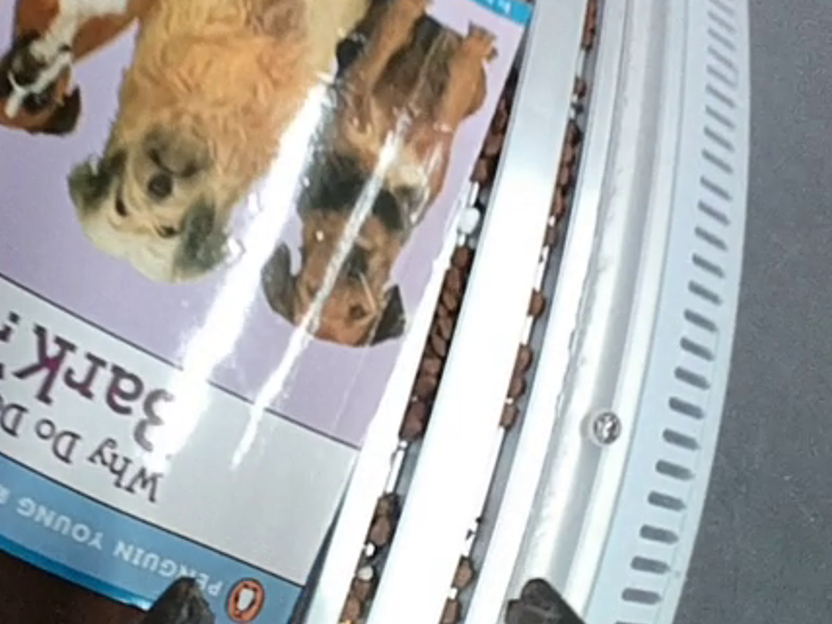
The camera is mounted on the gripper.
(1) If someone pokes the left side of the book at x=183, y=218 from the camera's perspective, does it slide farther or closer with respect to the metal rail at x=628, y=277?
Solution: closer
(2) If you stood in front of the camera, facing it, which way, left or right, would you turn your head to look straight at the metal rail at x=628, y=277?
Solution: left
(3) If the gripper swept sideways toward the book at x=183, y=218, which of its sides, right or left, would the gripper reach last, as seen from the camera?
Solution: left
